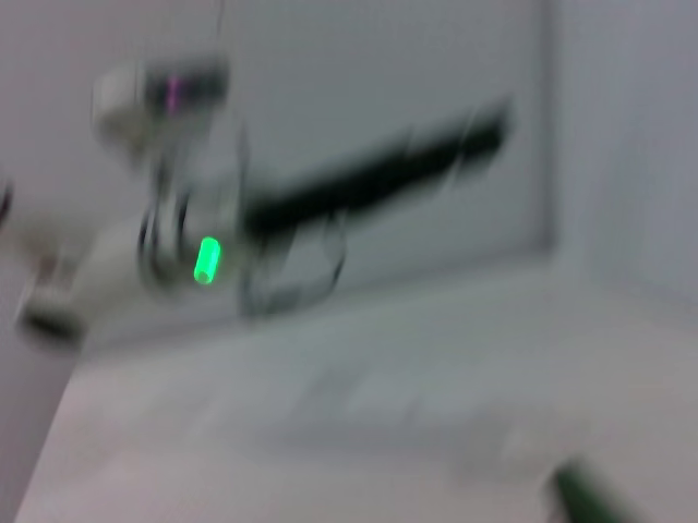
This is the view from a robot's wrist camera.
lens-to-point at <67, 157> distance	691 mm.
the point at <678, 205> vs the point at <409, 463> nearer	The point at <409, 463>.
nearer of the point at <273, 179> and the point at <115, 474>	The point at <115, 474>.
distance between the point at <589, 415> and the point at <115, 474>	334 mm.
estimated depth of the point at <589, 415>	461 mm.
